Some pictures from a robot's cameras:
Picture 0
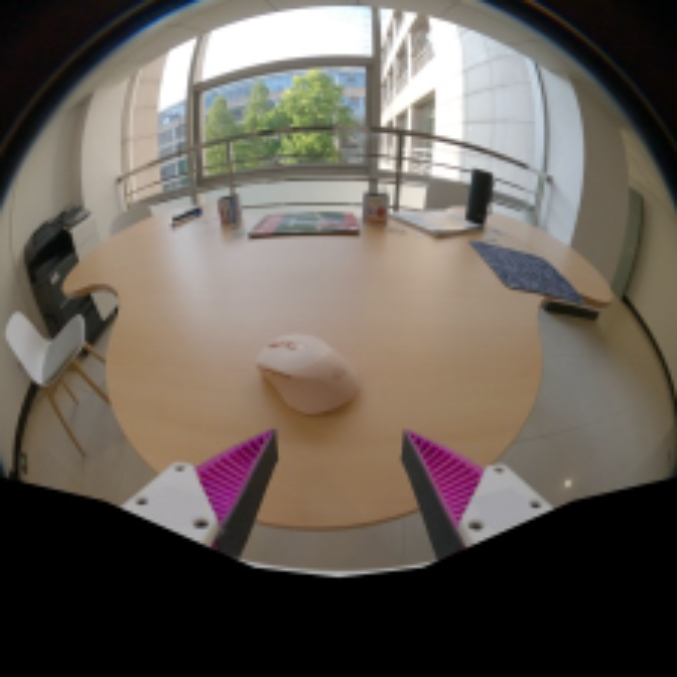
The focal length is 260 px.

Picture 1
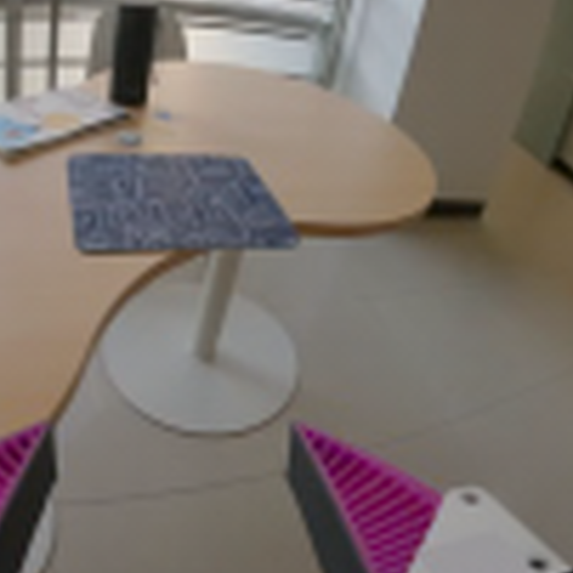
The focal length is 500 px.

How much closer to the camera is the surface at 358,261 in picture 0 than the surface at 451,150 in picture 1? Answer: 190.7 cm
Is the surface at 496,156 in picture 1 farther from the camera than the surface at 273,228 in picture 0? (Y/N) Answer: Y
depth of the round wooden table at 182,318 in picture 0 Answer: 35.2 cm
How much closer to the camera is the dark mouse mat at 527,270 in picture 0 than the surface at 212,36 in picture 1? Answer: 164.0 cm
